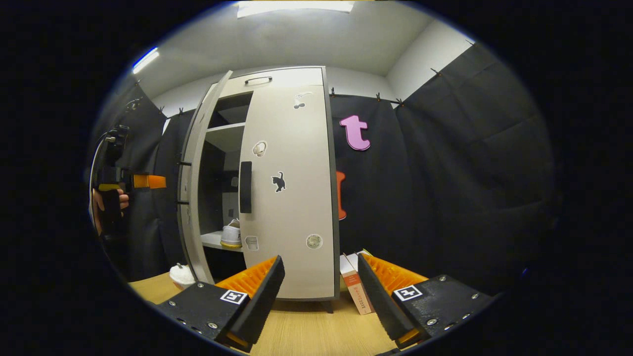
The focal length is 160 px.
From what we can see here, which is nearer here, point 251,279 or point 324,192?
point 251,279

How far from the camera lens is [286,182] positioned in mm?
415

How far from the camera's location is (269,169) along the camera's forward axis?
418mm

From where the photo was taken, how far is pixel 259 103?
1.493ft

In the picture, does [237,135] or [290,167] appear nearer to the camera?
[290,167]

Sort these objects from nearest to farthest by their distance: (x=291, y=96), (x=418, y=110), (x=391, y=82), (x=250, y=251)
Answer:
1. (x=250, y=251)
2. (x=291, y=96)
3. (x=418, y=110)
4. (x=391, y=82)

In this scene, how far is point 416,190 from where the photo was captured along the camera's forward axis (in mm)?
850

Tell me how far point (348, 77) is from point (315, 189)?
200.2 cm

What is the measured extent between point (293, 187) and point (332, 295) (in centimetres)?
41.0

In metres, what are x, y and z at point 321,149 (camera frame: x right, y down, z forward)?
(0.011, -0.104, 0.435)

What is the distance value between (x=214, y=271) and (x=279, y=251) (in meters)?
0.389

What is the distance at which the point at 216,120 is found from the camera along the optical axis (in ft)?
1.892

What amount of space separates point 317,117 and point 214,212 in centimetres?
63.6

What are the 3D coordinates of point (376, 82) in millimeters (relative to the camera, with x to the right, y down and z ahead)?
(803, -1516, 1617)

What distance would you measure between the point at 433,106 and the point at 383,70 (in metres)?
1.627

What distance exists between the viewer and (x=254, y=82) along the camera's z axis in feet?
1.569

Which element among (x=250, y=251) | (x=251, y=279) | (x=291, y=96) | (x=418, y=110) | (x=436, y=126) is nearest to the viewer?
(x=251, y=279)

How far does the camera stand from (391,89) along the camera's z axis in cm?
160.6

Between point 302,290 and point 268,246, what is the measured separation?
0.196 meters

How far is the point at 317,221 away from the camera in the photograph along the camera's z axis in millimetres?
405

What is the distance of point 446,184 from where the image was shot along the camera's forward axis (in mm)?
622

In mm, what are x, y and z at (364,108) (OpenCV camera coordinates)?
(353, -616, 1014)
